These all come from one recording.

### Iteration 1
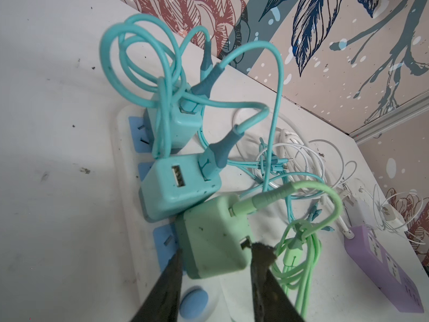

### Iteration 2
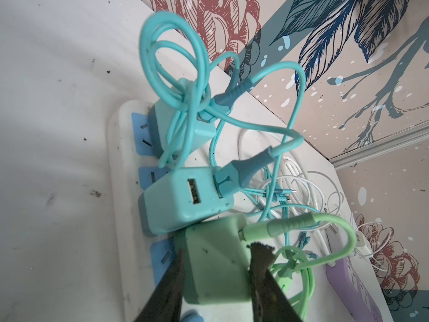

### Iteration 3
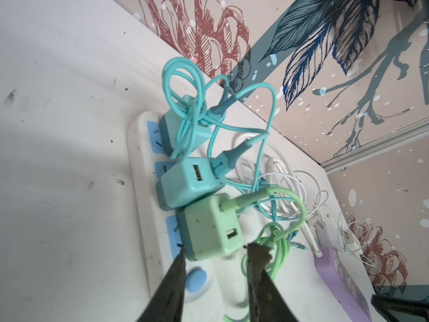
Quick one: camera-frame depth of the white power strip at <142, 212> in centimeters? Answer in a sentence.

The depth of the white power strip at <142, 212> is 15.9 centimeters.

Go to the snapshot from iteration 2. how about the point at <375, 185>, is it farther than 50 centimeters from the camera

yep

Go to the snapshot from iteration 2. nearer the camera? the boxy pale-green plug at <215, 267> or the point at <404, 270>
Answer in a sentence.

Between the boxy pale-green plug at <215, 267> and the point at <404, 270>, the one that comes first in depth is the boxy pale-green plug at <215, 267>.

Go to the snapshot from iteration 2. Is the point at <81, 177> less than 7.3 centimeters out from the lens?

nope

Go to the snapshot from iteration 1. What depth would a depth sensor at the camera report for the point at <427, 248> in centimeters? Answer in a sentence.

The camera is separated from the point at <427, 248> by 53.6 centimeters.

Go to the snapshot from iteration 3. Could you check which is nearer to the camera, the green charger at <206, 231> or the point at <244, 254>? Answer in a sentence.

Between the green charger at <206, 231> and the point at <244, 254>, the one more in the foreground is the green charger at <206, 231>.

